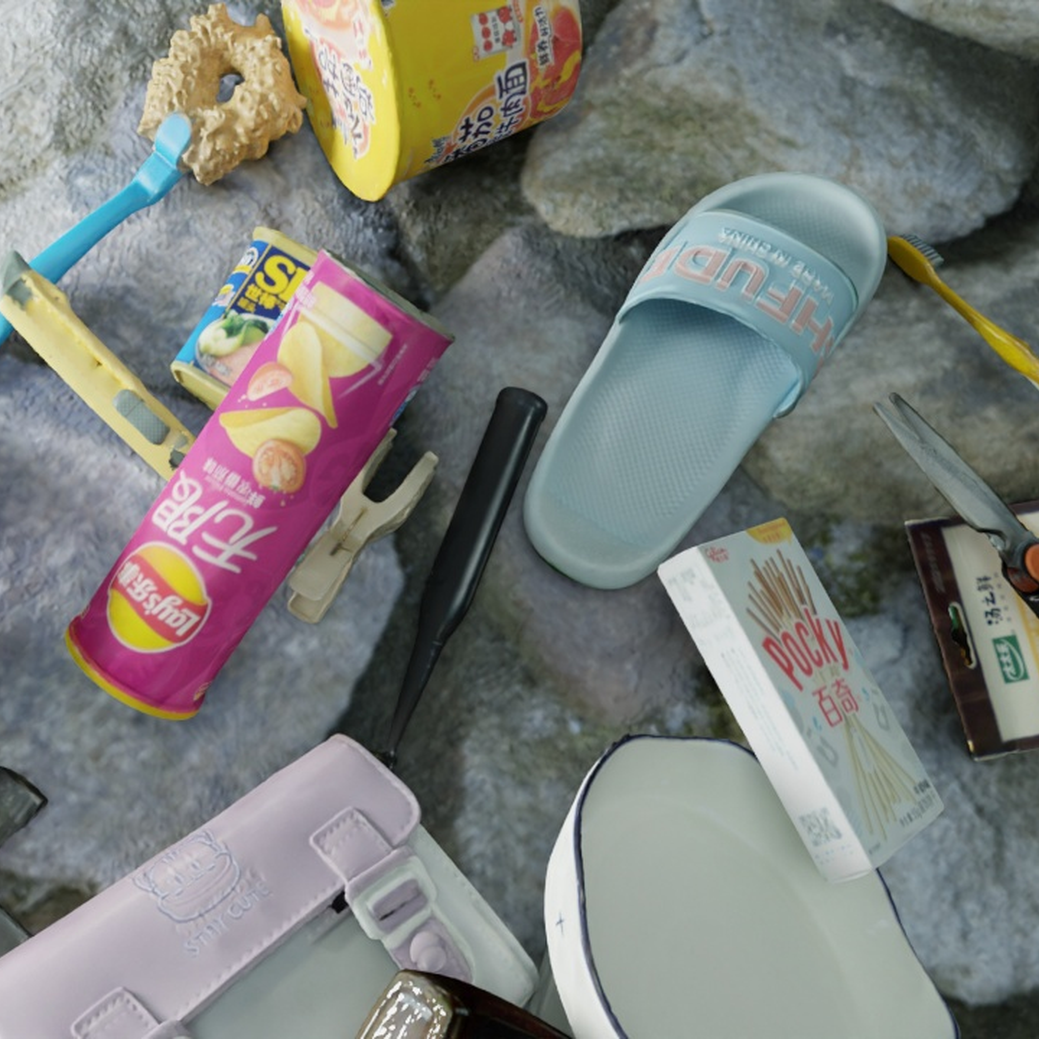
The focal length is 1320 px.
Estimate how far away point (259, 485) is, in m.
0.549
